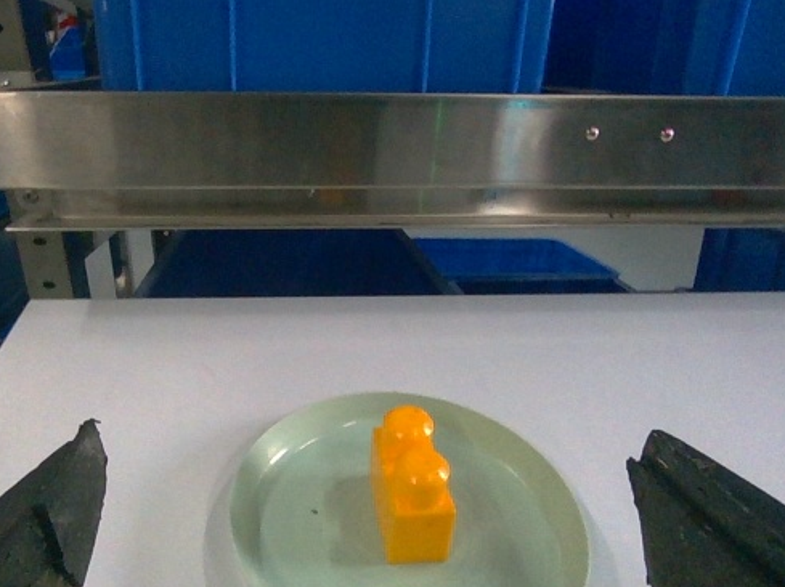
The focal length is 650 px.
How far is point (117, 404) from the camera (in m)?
0.43
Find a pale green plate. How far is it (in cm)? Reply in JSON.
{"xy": [294, 554], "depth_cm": 32.3}
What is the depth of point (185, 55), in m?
0.44
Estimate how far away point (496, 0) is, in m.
0.43
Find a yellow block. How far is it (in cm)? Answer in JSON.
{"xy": [411, 485], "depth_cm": 29.9}
